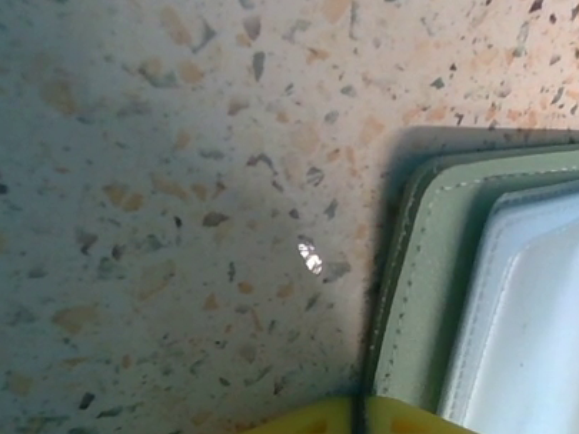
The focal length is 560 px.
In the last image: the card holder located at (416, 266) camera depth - 82 mm
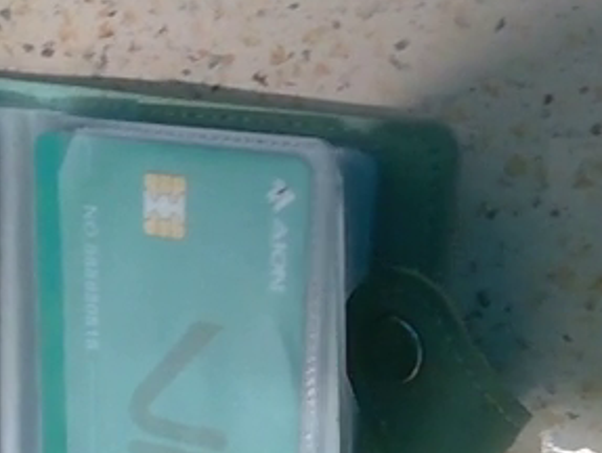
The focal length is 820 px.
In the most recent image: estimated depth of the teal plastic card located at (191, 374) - 141 mm
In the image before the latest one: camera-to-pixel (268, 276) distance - 74 mm
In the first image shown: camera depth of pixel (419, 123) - 76 mm
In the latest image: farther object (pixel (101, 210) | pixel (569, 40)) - pixel (101, 210)
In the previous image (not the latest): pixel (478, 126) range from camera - 81 mm
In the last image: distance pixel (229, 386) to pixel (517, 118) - 64 mm
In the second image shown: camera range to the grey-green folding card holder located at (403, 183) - 135 mm
